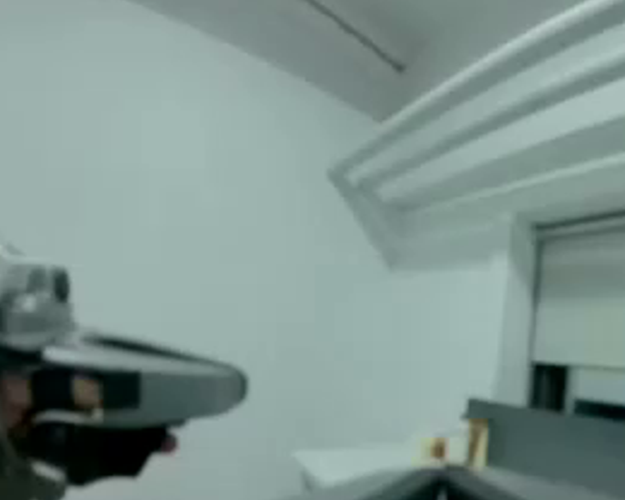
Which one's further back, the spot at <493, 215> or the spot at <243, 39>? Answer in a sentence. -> Between the spot at <493, 215> and the spot at <243, 39>, the object deeper in the scene is the spot at <243, 39>.
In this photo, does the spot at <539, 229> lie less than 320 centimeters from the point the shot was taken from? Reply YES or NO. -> YES.
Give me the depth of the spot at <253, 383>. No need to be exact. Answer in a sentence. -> Along the camera's viewing axis, the spot at <253, 383> is 161 centimeters out.
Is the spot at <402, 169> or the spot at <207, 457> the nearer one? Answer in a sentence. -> Comparing the spot at <402, 169> with the spot at <207, 457>, the nearer to the camera is the spot at <207, 457>.
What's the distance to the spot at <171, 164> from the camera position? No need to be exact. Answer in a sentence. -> The depth of the spot at <171, 164> is 165 centimeters.
